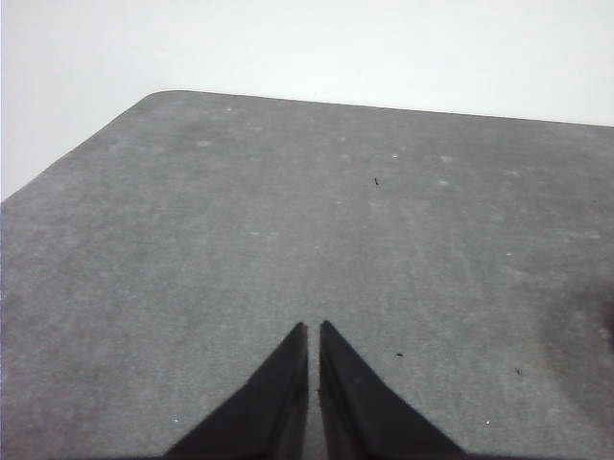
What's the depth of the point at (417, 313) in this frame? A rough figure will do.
31cm
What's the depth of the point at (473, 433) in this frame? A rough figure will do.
23cm
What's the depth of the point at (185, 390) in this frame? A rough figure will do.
25cm
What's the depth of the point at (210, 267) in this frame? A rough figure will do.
34cm
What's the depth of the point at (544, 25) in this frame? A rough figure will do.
63cm
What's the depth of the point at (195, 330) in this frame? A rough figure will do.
28cm
